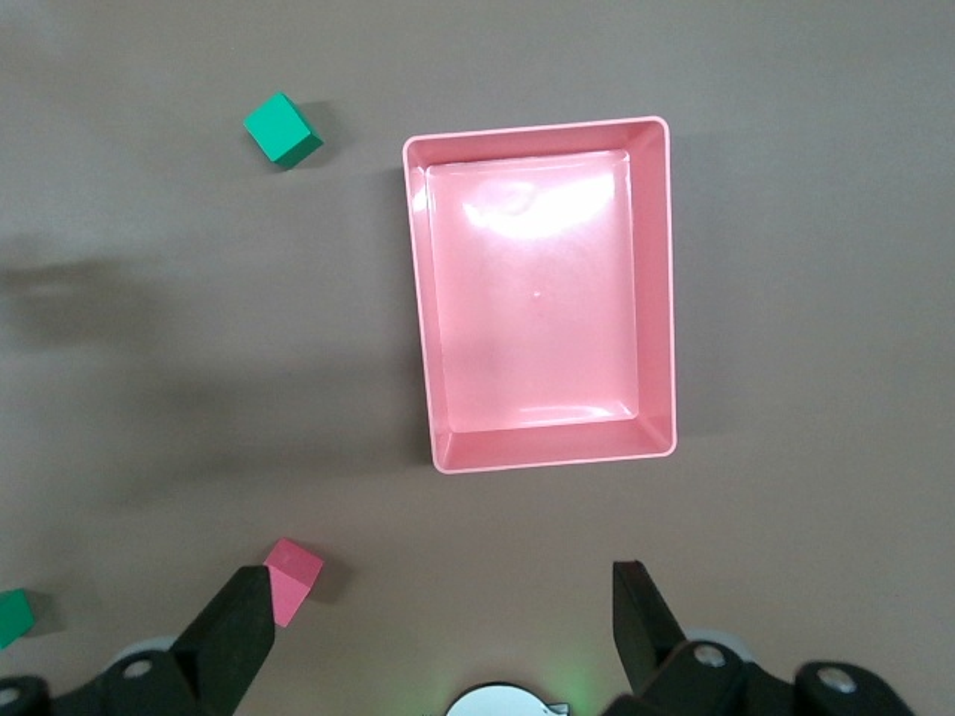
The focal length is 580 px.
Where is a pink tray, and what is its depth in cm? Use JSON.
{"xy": [542, 223], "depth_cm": 62.0}
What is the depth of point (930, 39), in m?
0.58
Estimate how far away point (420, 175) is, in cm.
58.4
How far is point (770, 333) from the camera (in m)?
0.64
